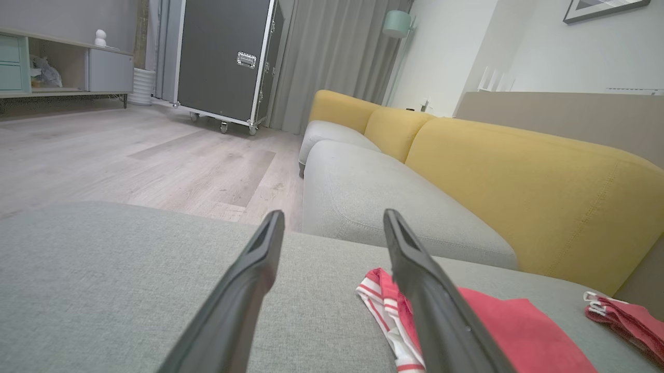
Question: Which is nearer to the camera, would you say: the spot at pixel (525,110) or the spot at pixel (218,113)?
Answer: spot at pixel (525,110)

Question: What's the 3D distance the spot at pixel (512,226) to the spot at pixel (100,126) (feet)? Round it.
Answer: 8

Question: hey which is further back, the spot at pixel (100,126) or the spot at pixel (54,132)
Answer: spot at pixel (100,126)

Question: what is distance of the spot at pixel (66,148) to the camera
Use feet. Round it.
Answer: 4

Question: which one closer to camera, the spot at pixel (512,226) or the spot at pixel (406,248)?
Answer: spot at pixel (406,248)

